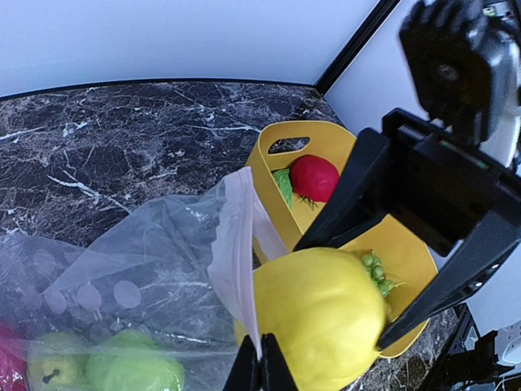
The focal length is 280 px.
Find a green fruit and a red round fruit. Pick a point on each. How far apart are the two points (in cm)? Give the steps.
Green fruit: pixel (54, 362), depth ≈ 17.6 cm
Red round fruit: pixel (315, 177), depth ≈ 41.5 cm
Difference in the image plane ≈ 32.7 cm
Depth difference = 41.5 − 17.6 = 23.9 cm
Total distance = √(difference in the image plane² + depth difference²) = √(32.7² + 23.9²) = 40.5 cm
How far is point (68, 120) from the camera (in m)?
0.342
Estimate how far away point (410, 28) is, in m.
0.068
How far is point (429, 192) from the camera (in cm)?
13.1
